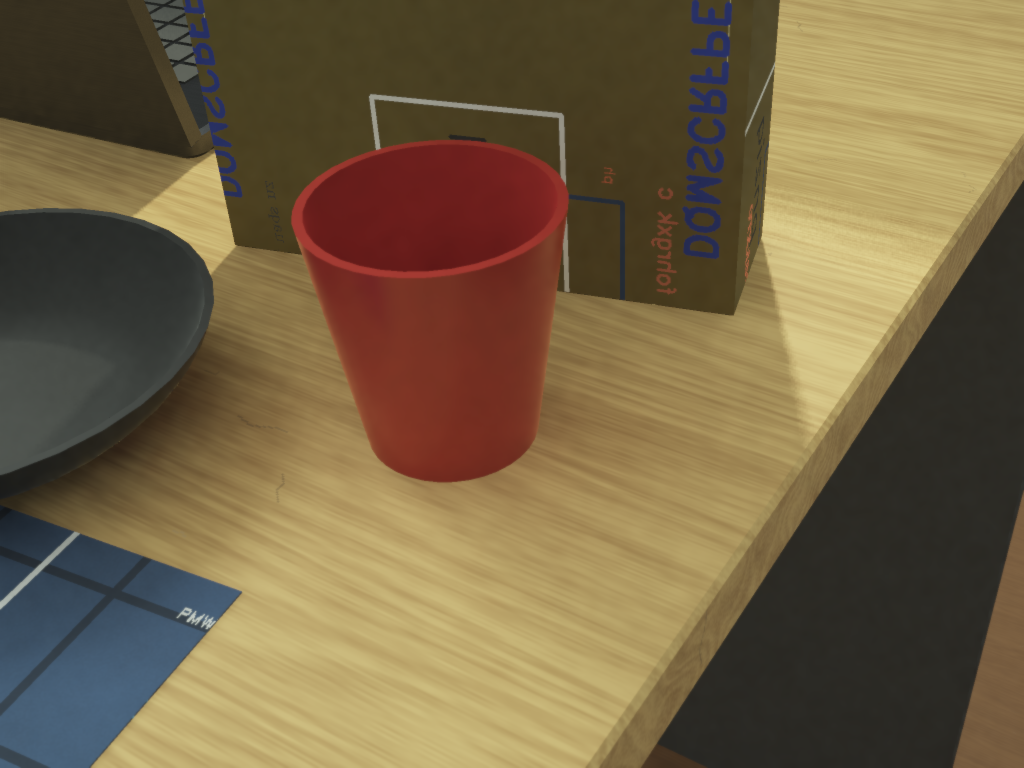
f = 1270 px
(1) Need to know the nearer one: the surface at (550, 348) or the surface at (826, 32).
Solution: the surface at (550, 348)
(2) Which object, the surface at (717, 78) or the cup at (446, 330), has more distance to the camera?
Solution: the surface at (717, 78)
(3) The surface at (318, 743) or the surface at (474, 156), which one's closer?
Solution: the surface at (318, 743)
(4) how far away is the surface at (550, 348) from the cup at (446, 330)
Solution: 100 mm
